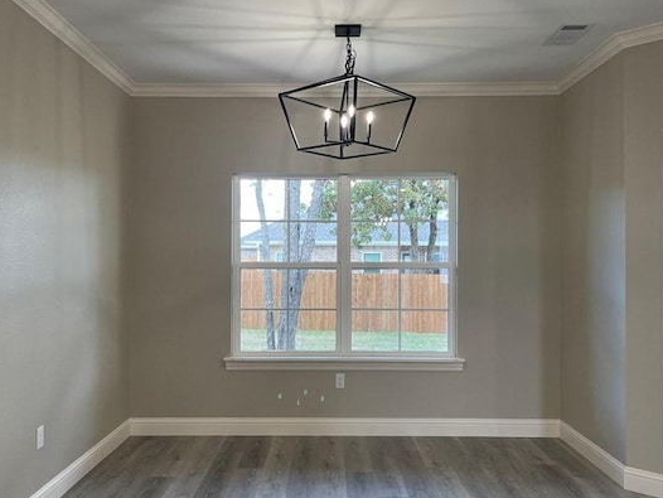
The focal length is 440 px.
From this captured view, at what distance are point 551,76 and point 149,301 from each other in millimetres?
3599

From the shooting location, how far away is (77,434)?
9.16ft

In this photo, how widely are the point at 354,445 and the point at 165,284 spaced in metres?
1.96

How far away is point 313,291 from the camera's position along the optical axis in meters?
3.68

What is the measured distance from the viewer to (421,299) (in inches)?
145

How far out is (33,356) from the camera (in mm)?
2369

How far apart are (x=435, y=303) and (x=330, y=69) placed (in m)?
2.00

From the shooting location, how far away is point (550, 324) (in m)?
3.55

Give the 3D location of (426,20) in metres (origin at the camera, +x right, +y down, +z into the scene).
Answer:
(0.55, -1.32, 2.59)

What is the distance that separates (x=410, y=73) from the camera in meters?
3.33

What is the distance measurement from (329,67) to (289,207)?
113cm

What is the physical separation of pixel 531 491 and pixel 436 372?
1.06m

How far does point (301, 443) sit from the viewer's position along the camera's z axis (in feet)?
11.1

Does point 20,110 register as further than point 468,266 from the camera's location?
No

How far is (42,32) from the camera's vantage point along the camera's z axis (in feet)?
8.11

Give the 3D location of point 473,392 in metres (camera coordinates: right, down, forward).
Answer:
(1.14, 1.16, 3.55)

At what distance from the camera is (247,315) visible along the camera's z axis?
3.66 m

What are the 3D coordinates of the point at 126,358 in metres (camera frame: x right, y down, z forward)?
(-1.64, 0.88, 3.50)

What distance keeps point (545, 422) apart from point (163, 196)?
357cm

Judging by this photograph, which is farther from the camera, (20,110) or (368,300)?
(368,300)

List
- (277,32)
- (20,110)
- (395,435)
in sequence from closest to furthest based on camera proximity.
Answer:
(20,110)
(277,32)
(395,435)

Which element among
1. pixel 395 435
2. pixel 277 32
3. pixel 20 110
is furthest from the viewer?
pixel 395 435

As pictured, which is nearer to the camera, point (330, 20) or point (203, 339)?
point (330, 20)
